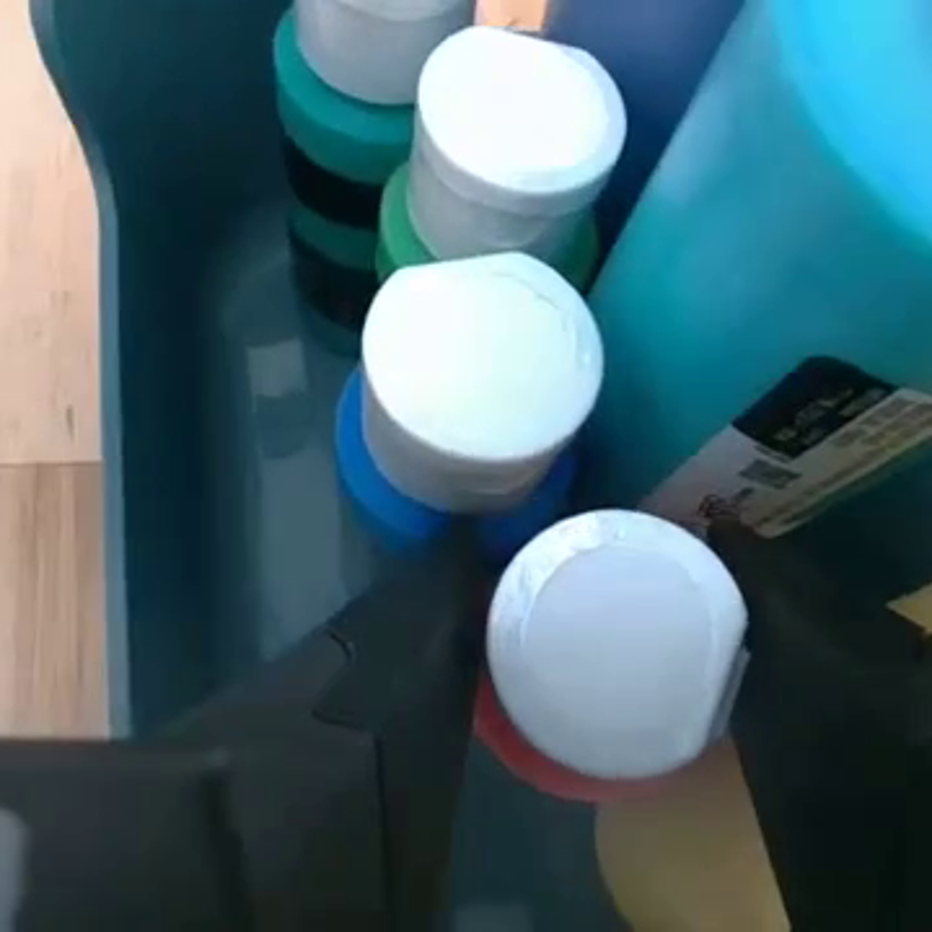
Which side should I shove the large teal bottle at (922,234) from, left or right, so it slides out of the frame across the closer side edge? left
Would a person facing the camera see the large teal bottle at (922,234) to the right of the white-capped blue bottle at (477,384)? no
